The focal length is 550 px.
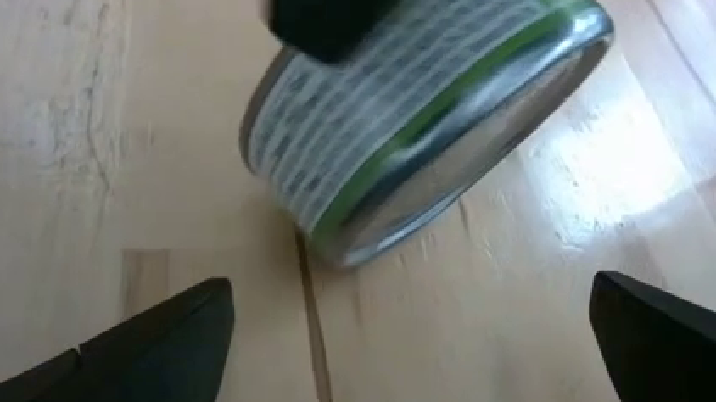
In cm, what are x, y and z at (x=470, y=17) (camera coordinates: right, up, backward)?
(2.0, 3.3, -10.0)

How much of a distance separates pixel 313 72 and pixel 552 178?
0.127 metres

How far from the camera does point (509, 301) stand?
16.7 cm

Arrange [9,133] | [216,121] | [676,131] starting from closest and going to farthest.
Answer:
[9,133]
[216,121]
[676,131]

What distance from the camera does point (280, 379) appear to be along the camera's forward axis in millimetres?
132

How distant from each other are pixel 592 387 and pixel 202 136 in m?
0.136

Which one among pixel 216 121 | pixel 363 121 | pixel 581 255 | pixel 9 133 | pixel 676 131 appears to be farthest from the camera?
pixel 676 131

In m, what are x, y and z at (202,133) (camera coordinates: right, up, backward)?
(-0.045, 0.020, -0.162)

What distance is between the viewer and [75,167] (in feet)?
0.470

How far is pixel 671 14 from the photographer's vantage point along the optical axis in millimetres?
313

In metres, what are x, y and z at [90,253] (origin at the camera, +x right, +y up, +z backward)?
(-0.064, -0.013, -0.133)

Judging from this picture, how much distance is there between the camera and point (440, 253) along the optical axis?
16.8cm

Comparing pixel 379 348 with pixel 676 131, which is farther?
pixel 676 131

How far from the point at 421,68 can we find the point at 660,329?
5.8 cm

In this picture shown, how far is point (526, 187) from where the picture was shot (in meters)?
0.196

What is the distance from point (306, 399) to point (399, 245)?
0.176 ft

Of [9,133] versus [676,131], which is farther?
[676,131]

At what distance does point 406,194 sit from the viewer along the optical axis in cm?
11.3

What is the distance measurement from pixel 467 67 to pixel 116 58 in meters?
0.115

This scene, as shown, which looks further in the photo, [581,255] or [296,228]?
[581,255]

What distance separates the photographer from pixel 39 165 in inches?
5.53

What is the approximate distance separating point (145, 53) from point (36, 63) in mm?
29

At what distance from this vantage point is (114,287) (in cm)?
13.0
